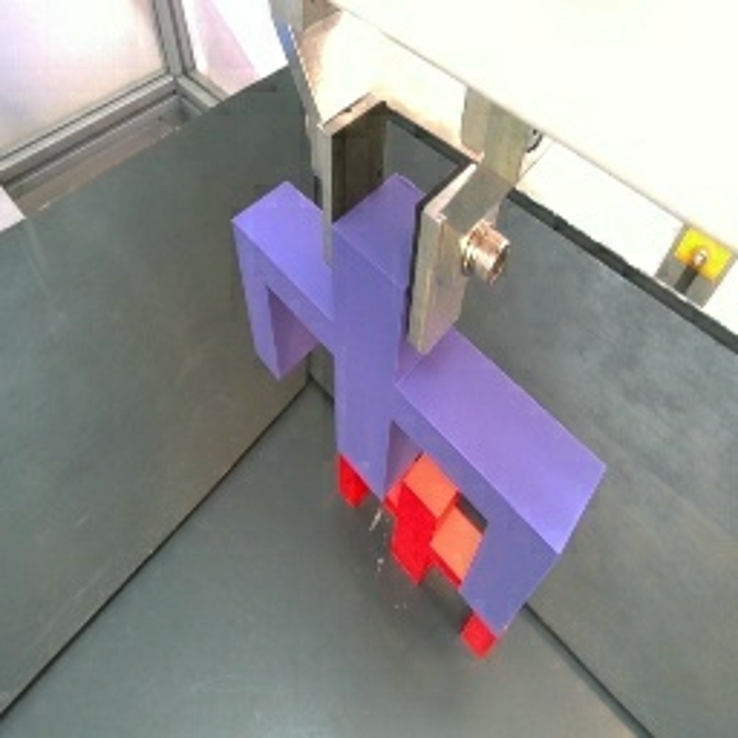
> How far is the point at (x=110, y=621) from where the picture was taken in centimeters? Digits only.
34.8
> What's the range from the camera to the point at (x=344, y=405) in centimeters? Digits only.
20.0
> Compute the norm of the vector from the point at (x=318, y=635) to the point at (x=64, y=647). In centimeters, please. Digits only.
19.2
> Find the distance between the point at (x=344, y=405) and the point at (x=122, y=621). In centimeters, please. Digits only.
26.8
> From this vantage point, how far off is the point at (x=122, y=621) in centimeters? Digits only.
34.8
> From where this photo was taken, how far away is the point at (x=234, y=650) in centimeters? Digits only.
34.3
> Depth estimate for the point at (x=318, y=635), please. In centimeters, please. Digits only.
35.0
